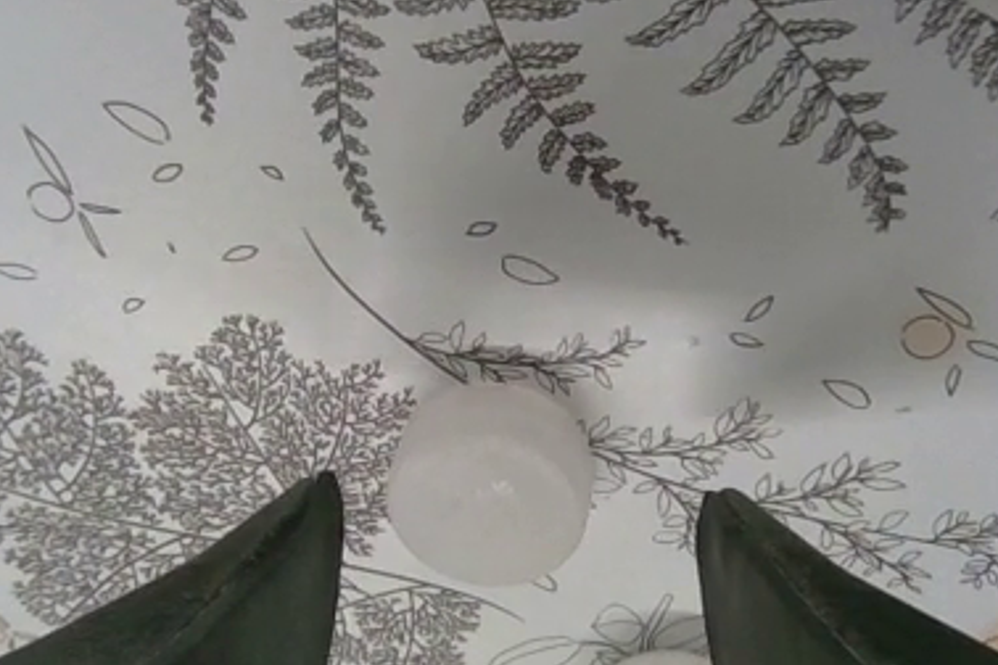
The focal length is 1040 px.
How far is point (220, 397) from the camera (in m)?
0.171
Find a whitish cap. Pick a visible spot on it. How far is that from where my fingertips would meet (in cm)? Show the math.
Where the fingertips would meet: at (518, 504), depth ≈ 14.9 cm
Whitish cap: at (492, 484), depth ≈ 15.5 cm
Forward = object depth − fingertip depth = 15.5 − 14.9 = 0.6 cm
Right of the fingertips ≈ -0.4 cm
Down from the fingertips ≈ -0.2 cm
Straight-line distance = √(forward² + right² + down²) = √(0.6² + (-0.4)² + (-0.2)²) = 0.7 cm
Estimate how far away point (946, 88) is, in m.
0.132
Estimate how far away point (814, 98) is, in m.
0.135
